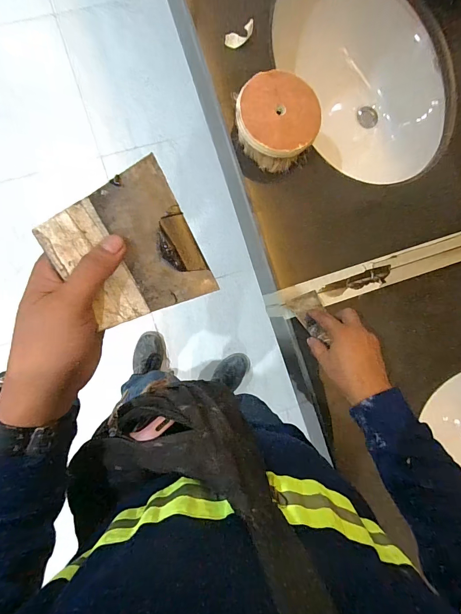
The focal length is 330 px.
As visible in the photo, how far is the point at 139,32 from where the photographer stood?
4.660 ft

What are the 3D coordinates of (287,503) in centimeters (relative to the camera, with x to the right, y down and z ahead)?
(4.8, 16.6, 28.1)

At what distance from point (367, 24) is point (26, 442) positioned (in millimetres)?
936

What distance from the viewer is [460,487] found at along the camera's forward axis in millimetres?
357

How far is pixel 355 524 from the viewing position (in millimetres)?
284

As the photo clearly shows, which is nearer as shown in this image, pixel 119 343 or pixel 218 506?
pixel 218 506

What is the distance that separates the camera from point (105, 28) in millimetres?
1402

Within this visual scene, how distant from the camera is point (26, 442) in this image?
0.232m

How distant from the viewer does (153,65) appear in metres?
1.419

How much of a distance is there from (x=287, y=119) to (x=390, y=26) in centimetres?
40.2

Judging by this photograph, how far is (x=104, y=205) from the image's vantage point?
240mm

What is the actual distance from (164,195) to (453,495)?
41.6cm

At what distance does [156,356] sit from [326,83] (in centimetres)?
100.3

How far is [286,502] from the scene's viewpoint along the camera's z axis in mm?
282

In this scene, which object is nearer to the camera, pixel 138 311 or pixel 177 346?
pixel 138 311

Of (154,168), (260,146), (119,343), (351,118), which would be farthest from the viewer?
(119,343)

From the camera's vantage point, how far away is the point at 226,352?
139.0 cm

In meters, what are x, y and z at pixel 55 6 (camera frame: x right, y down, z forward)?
(-0.730, -1.255, 1.385)

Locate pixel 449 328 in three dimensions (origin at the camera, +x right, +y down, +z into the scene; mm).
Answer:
(422, 41, 639)

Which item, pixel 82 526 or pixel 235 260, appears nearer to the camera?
pixel 82 526

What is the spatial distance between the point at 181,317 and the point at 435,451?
44.20 inches

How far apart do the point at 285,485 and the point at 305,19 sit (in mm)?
888

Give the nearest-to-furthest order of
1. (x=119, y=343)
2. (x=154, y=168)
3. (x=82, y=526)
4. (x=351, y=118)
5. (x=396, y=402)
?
1. (x=154, y=168)
2. (x=82, y=526)
3. (x=396, y=402)
4. (x=351, y=118)
5. (x=119, y=343)
